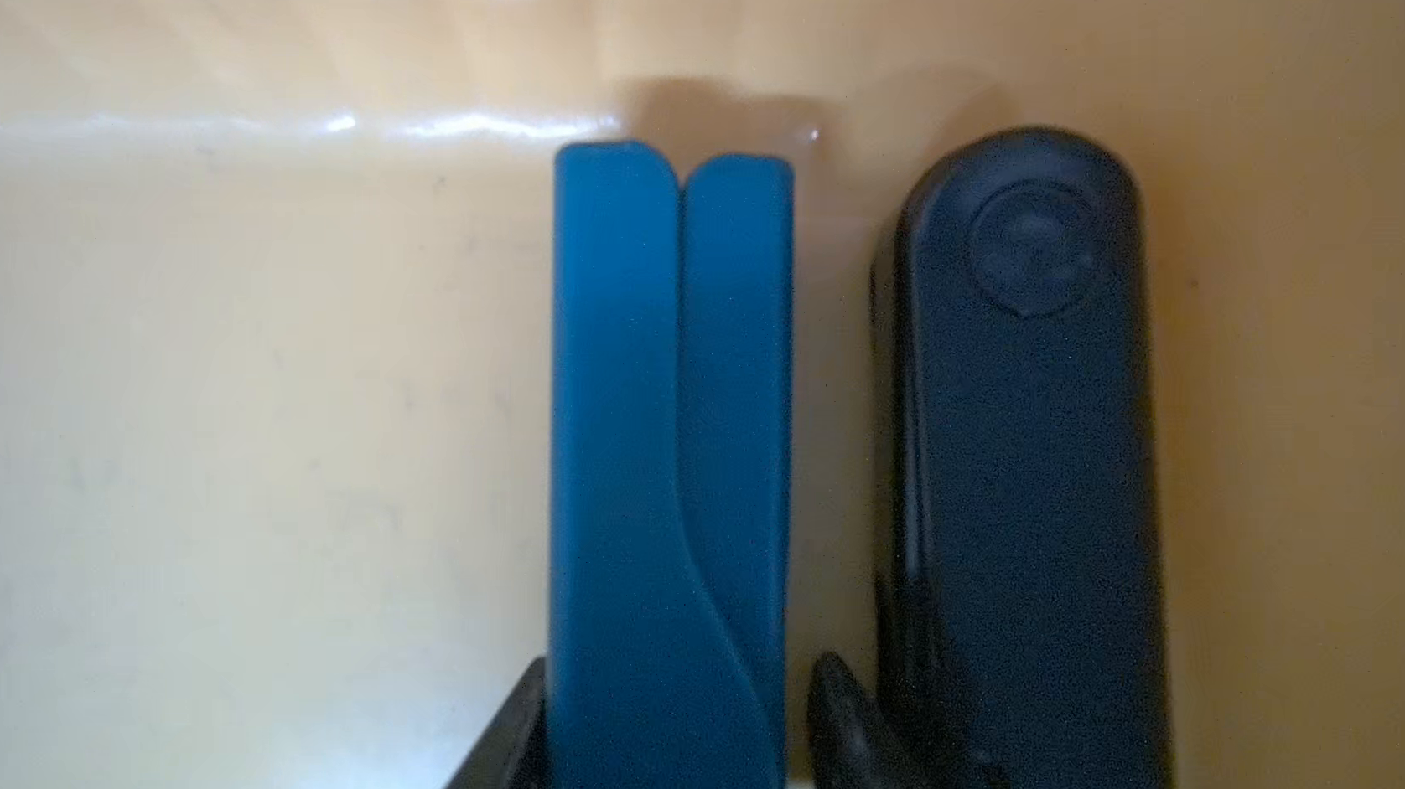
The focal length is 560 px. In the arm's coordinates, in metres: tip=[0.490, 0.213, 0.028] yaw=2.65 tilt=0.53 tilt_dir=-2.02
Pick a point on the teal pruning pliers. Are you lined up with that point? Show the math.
Teal pruning pliers: at (674, 479)
Going straight down, the gripper lands at: (693, 688)
Error right in the image ≈ -0.002 m
Error up in the image ≈ 0.035 m
Image right, in the arm's axes = (cos(yaw), sin(yaw)) = (cos(2.65), sin(2.65)) = (-0.882, 0.472)
Image up, in the arm's axes = (-sin(yaw), cos(yaw)) = (-0.472, -0.882)
Move = error right × image right + error up × image up = -0.002 × (-0.882, 0.472) + 0.035 × (-0.472, -0.882) = (-0.015, -0.032) m
Goal = tip + move = (0.490, 0.213) + (-0.015, -0.032) = (0.475, 0.181) m
Length of the move = √((-0.015)² + (-0.032)²) = 0.035 m
Lined up (within 0.02 m)? 0.035 ≥ 0.02, so no
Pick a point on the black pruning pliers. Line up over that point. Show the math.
Black pruning pliers: at (1030, 479)
Going straight down, the gripper lands at: (693, 688)
Error right in the image ≈ 0.042 m
Error up in the image ≈ 0.035 m
Image right, in the arm's axes = (cos(yaw), sin(yaw)) = (cos(2.65), sin(2.65)) = (-0.882, 0.472)
Image up, in the arm's axes = (-sin(yaw), cos(yaw)) = (-0.472, -0.882)
Move = error right × image right + error up × image up = 0.042 × (-0.882, 0.472) + 0.035 × (-0.472, -0.882) = (-0.054, -0.011) m
Goal = tip + move = (0.490, 0.213) + (-0.054, -0.011) = (0.436, 0.202) m
Length of the move = √((-0.054)² + (-0.011)²) = 0.055 m
Lined up before the move (within 0.02 m)? 0.055 ≥ 0.02, so no
